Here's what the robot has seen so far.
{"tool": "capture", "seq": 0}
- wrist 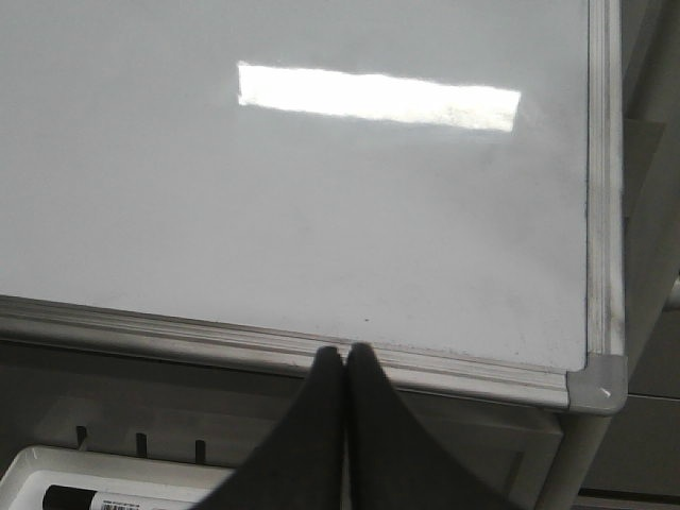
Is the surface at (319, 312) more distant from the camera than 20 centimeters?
Yes.
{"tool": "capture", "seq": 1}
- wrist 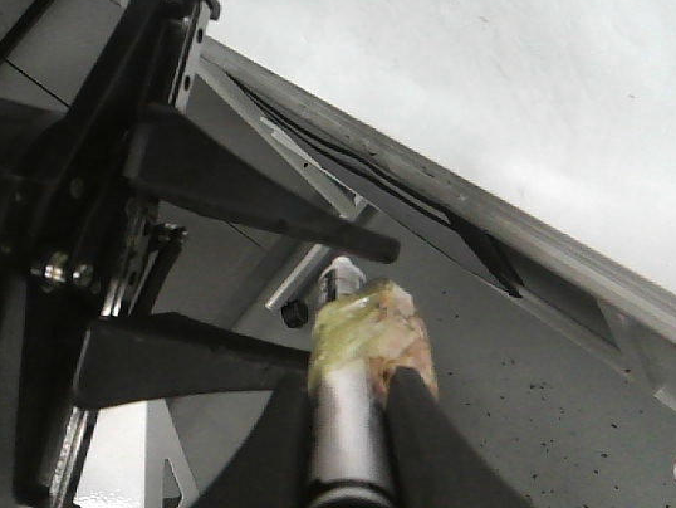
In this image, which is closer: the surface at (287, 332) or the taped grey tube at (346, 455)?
Between the surface at (287, 332) and the taped grey tube at (346, 455), the lens is nearest to the taped grey tube at (346, 455).
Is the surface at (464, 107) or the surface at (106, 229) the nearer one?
Checking the surface at (464, 107) against the surface at (106, 229), the one with less depth is the surface at (106, 229).
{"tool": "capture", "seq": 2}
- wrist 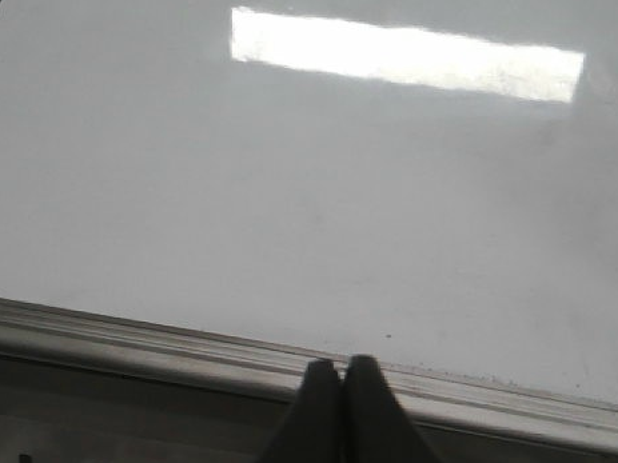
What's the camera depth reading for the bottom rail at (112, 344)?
The bottom rail at (112, 344) is at a depth of 27.1 centimeters.
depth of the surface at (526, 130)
Seen from the camera, the surface at (526, 130) lies at a depth of 29.3 centimeters.
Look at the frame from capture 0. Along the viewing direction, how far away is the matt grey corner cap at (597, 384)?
The estimated depth of the matt grey corner cap at (597, 384) from the camera is 26.8 centimeters.
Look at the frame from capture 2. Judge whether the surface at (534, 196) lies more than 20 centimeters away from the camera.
Yes.
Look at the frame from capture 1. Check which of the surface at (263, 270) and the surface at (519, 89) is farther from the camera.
Of the surface at (263, 270) and the surface at (519, 89), the one sitting further away is the surface at (263, 270).
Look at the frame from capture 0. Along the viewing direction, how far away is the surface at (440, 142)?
The depth of the surface at (440, 142) is 29.9 centimeters.
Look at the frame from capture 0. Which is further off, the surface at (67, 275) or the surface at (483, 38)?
Of the surface at (67, 275) and the surface at (483, 38), the one sitting further away is the surface at (483, 38).
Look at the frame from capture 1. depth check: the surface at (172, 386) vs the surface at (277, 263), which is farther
Of the surface at (172, 386) and the surface at (277, 263), the camera is farther from the surface at (277, 263).
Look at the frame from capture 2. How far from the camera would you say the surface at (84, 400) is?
Relative to the camera, the surface at (84, 400) sits at a depth of 30.6 centimeters.
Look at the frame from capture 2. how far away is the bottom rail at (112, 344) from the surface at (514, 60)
A string stretched from the surface at (514, 60) to the bottom rail at (112, 344) would measure 21.8 centimeters.
